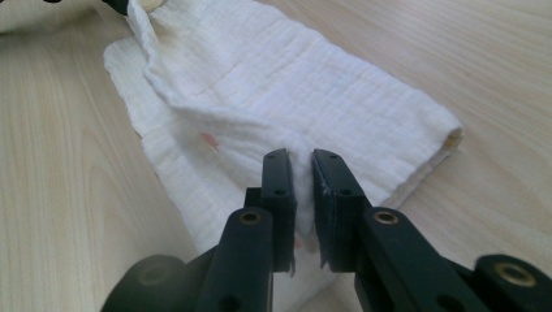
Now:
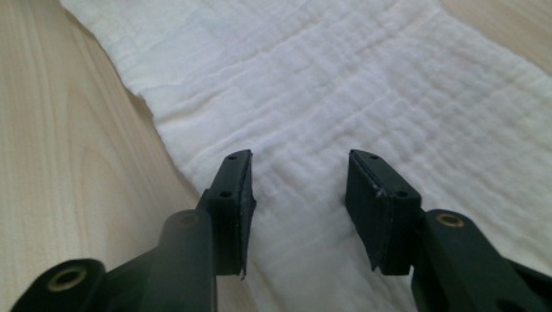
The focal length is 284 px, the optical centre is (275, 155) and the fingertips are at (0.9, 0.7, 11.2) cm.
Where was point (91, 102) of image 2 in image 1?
[98, 136]
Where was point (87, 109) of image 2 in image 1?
[95, 142]
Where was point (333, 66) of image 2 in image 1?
[251, 89]
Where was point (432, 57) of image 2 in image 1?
[314, 71]
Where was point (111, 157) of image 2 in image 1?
[109, 171]
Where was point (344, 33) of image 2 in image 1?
[259, 65]
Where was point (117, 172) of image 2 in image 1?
[112, 179]
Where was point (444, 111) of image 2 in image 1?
[320, 104]
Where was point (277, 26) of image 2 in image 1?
[218, 69]
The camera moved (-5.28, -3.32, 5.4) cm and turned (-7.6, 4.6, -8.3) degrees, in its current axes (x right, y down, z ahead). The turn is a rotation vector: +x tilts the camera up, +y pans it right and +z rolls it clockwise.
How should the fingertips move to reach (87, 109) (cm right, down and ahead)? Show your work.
Match in image 1: (95, 142)
Lens distortion: small
With the camera's turn undone = (95, 142) rotated by (7.6, -4.6, 8.3) degrees = (64, 72)
Disparity in y = 72 - 109 = -37 px
Pixels from centre = 72 - 155 = -83 px
Depth = (focal length · move down - pixels from centre · move ahead) / disparity = (284 · (-3.32) - (-83) · 5.4) / (-37) = (-942.88 - (-448.2)) / (-37) = -494.68 / (-37) = 13.4 cm
Right of the camera = (x - centre x) · depth / focal length = (87 - 275) · 13.4 / 284 = -8.9 cm
Down from the camera = (y - centre y) · depth / focal length = (109 - 155) · 13.4 / 284 = -2.2 cm
Offset = (right, down, depth) - fingertips = (-8.9, -2.2, 13.4) - (0.9, 0.7, 11.2) = (-9.8, -2.9, 2.2) cm
Would closing now pinch that exact spot? no
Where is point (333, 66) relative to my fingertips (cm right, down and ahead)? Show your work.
Match in image 1: (251, 89)
Lens distortion: small
With the camera's turn undone = (251, 89) rotated by (7.6, -4.6, 8.3) degrees = (240, 42)
Disparity in x = 240 - 333 = -93 px
Pixels from centre = 240 - 275 = -35 px
Depth = (focal length · move right - pixels from centre · move ahead) / disparity = (284 · (-5.28) - (-35) · 5.4) / (-93) = (-1499.52 - (-189)) / (-93) = -1310.52 / (-93) = 14.1 cm
Right of the camera = (x - centre x) · depth / focal length = (333 - 275) · 14.1 / 284 = 2.9 cm
Down from the camera = (y - centre y) · depth / focal length = (66 - 155) · 14.1 / 284 = -4.4 cm
Offset = (right, down, depth) - fingertips = (2.9, -4.4, 14.1) - (0.9, 0.7, 11.2) = (2.0, -5.1, 2.9) cm
Would closing now pinch that exact spot? no
